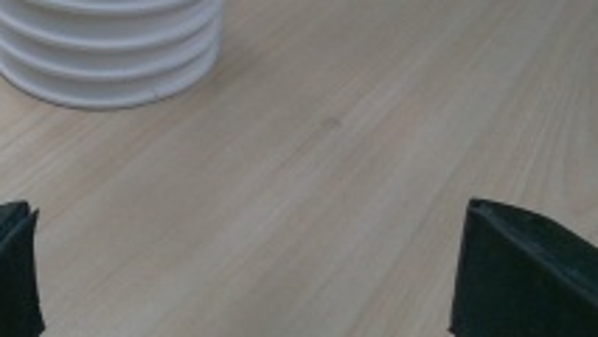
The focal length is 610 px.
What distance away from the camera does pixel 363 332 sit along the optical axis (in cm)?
16.3

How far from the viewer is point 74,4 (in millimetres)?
170

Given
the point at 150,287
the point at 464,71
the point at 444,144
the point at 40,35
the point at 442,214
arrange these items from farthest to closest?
the point at 464,71 > the point at 444,144 > the point at 442,214 > the point at 40,35 > the point at 150,287

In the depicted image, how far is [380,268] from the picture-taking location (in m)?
0.18

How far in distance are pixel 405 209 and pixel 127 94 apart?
97 mm

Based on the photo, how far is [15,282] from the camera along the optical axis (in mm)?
83

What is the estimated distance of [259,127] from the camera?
0.690 ft

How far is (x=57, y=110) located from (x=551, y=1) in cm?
24.5

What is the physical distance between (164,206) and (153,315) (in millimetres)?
37

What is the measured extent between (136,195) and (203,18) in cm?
6.5

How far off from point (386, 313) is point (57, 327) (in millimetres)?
87

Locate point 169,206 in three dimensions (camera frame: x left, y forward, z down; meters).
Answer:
(0.038, 0.177, 0.011)

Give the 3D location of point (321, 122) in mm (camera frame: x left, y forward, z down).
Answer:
(-7, 220, -16)

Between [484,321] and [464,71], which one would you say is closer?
[484,321]

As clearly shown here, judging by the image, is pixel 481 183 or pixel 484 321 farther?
pixel 481 183

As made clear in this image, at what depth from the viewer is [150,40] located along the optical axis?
0.614 ft

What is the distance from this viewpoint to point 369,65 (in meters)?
0.25

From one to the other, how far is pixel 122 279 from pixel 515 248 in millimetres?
103

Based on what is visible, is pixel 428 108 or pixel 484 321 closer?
pixel 484 321

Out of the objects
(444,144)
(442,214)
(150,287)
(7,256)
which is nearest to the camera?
(7,256)

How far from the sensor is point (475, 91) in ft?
0.83

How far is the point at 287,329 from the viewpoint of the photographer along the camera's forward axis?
158mm

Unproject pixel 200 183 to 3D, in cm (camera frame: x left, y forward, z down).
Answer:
(3.1, 18.6, 0.5)
